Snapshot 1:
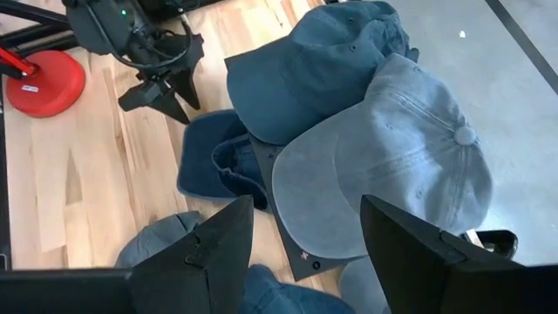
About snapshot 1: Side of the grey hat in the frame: right.
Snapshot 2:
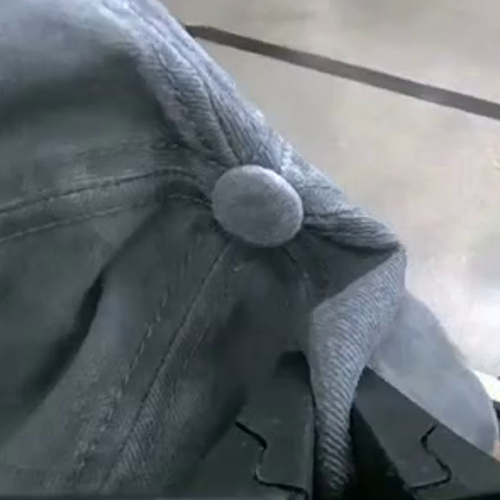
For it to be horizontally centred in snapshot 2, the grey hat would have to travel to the right.
